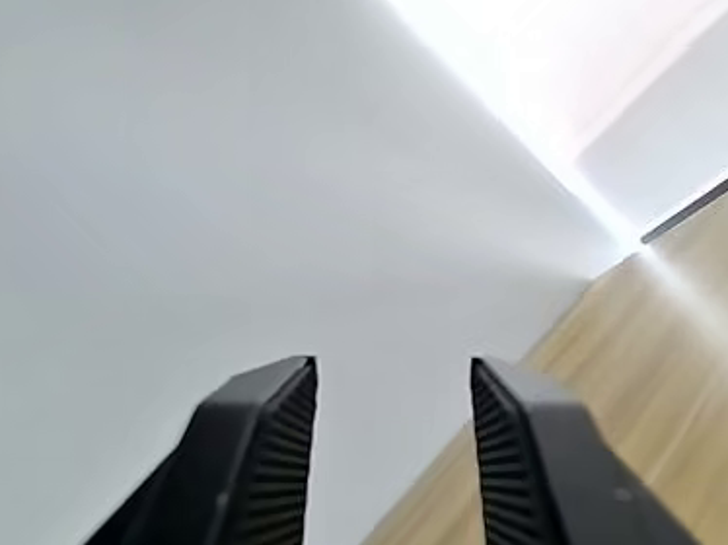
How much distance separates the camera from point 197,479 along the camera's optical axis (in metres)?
0.06

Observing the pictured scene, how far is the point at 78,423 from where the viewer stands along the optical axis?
2.079 ft

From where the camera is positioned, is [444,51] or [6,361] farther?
[444,51]

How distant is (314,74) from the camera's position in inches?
33.84

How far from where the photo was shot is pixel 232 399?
0.248 ft

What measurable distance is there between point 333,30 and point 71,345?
22.44 inches

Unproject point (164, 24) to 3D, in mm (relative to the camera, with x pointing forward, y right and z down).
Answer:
(821, -266, -331)

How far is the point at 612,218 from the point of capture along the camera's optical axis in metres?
0.91

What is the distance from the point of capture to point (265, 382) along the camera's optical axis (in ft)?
0.27

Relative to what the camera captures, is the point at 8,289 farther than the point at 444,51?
No

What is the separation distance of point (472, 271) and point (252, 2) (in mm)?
495

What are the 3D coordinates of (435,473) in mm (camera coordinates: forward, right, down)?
(693, 86, 243)

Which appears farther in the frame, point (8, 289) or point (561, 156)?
point (561, 156)

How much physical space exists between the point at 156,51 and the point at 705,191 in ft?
2.56

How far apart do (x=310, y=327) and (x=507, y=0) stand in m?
0.56

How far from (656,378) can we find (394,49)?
2.088 feet

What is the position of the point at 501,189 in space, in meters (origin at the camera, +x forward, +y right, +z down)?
(0.878, 0.205, -0.122)

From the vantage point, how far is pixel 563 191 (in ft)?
2.96

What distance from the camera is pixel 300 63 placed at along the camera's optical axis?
2.821 ft

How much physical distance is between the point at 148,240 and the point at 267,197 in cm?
15.7

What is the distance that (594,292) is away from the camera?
0.86 meters
